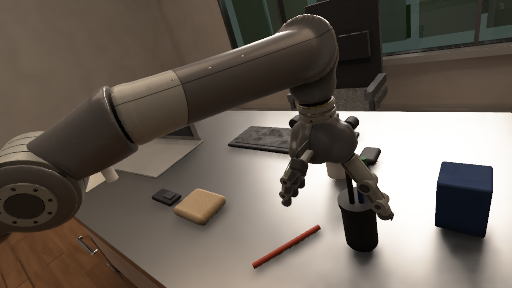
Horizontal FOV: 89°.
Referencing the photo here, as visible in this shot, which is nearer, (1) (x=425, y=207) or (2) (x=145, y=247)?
(1) (x=425, y=207)

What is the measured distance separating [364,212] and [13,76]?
3.548 metres

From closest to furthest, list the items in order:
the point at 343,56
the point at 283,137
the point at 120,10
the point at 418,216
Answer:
the point at 418,216, the point at 283,137, the point at 343,56, the point at 120,10

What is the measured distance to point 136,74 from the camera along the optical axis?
3.643 meters

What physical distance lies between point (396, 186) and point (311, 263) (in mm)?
347

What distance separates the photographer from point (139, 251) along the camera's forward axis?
81.2 cm

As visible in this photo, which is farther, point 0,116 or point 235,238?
point 0,116

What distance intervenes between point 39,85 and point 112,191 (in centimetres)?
249.6

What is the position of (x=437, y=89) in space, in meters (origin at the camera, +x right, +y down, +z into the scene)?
(1.609, -0.483, 2.321)

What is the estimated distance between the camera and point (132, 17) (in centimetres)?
353.7

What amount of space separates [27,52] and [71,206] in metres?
3.423

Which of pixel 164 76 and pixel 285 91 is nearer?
pixel 164 76

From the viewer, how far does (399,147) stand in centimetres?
91.4

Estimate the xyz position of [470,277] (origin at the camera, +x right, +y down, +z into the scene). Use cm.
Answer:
(40.9, 25.5, 49.9)

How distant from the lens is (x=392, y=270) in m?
0.551

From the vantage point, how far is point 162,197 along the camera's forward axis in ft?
3.335

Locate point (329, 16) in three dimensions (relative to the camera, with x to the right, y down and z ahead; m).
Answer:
(0.559, -0.970, 1.992)

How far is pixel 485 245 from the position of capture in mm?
544

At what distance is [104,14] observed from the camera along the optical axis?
10.739 feet

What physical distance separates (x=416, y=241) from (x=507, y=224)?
0.191 meters

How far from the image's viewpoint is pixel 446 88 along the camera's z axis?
227.8 centimetres

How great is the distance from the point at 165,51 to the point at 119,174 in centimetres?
308.7

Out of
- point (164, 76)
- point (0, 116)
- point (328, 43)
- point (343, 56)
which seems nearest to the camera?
point (164, 76)
